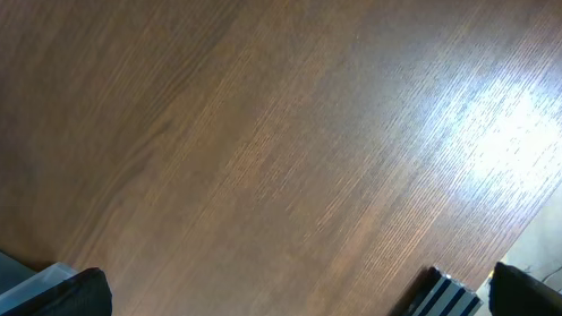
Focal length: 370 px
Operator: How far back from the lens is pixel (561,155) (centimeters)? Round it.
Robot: 39 centimetres.
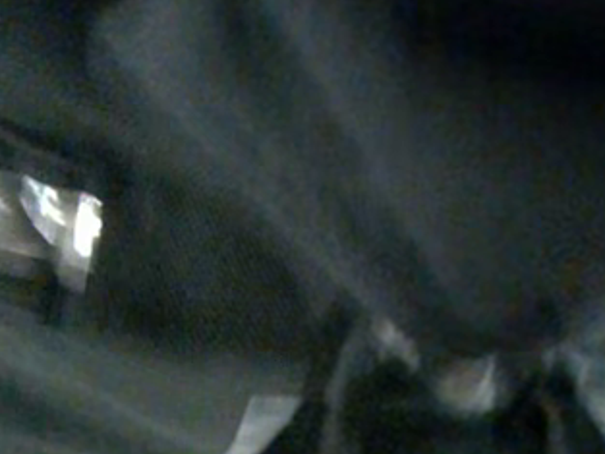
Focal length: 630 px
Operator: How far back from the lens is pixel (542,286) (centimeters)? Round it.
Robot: 8 centimetres.
